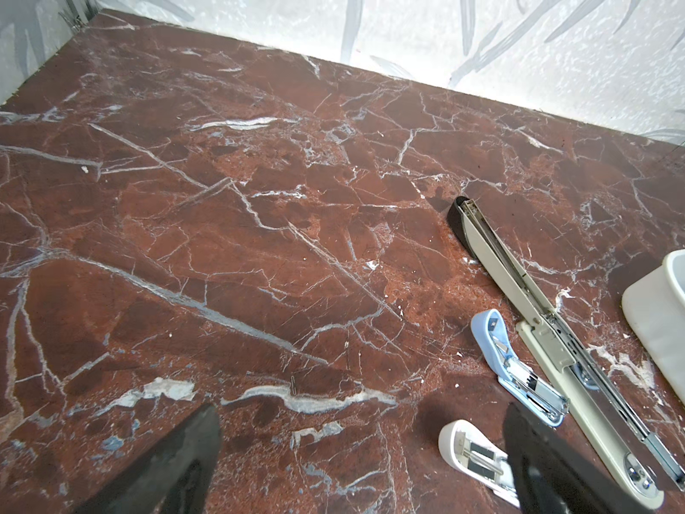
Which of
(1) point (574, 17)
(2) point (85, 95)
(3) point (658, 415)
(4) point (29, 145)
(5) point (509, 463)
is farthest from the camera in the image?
(1) point (574, 17)

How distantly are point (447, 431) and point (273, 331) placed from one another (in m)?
0.144

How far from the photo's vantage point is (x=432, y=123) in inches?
17.10

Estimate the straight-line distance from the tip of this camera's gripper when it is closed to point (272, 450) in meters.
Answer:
0.133

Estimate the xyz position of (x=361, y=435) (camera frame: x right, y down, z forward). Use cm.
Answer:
(1.5, 12.0, 20.8)

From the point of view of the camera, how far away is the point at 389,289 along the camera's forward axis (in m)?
0.273

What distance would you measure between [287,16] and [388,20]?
16.1 cm

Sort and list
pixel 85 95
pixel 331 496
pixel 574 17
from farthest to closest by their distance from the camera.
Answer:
pixel 574 17 > pixel 85 95 > pixel 331 496

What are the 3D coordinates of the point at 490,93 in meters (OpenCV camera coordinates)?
(0.289, -0.297, 0.541)

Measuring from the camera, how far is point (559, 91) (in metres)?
0.539

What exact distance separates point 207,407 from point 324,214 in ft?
0.752

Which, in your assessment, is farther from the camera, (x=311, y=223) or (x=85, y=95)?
(x=85, y=95)

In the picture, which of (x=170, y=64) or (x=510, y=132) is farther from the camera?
(x=510, y=132)

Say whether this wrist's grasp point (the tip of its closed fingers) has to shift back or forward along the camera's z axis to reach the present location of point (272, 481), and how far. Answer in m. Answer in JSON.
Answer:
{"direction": "forward", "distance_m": 0.093}

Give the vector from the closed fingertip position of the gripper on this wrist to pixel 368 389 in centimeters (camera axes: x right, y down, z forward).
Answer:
(1.6, 4.6, 13.0)

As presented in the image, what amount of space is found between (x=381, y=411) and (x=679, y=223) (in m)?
0.570

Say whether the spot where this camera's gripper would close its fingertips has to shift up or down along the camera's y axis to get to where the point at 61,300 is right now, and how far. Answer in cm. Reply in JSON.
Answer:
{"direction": "up", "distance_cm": 2.1}

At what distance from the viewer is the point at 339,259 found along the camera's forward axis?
0.281 m

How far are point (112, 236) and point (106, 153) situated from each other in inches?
3.86

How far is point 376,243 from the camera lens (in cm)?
29.9

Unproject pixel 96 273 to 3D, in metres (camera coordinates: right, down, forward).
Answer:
(-0.190, 0.012, 0.236)

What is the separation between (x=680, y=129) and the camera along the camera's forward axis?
592mm

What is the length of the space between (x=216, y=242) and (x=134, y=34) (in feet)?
1.135

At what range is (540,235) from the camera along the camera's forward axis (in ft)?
1.149

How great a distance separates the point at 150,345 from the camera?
216mm

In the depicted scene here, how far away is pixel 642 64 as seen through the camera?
1.638 feet

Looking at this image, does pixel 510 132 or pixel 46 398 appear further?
pixel 510 132
